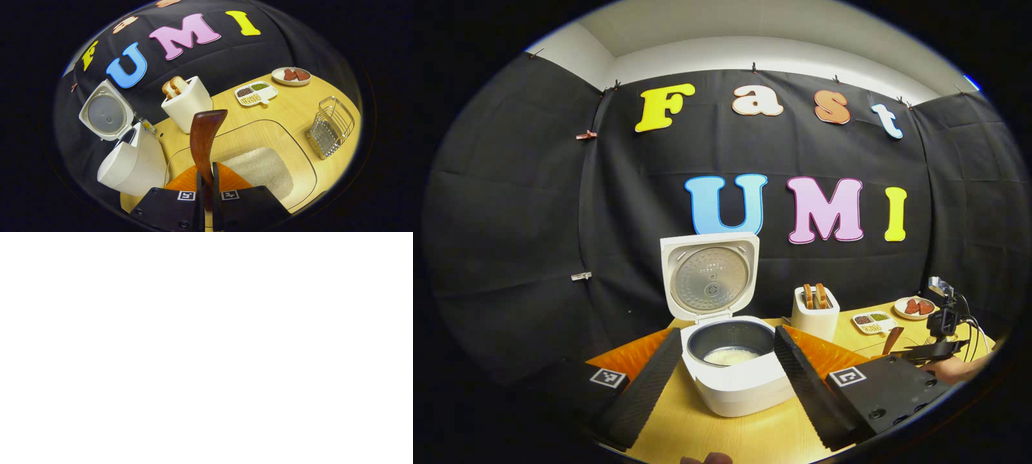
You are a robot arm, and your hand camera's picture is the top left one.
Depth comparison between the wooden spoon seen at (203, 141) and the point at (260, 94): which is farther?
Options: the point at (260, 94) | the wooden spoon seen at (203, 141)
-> the point at (260, 94)
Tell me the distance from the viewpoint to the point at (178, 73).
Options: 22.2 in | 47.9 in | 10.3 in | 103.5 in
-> 22.2 in
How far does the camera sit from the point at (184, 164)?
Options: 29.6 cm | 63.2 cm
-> 29.6 cm
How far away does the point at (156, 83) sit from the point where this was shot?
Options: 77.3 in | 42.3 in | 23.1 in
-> 23.1 in
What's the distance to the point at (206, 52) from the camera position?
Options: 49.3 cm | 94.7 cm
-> 49.3 cm
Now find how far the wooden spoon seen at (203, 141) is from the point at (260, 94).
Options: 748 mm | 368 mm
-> 368 mm
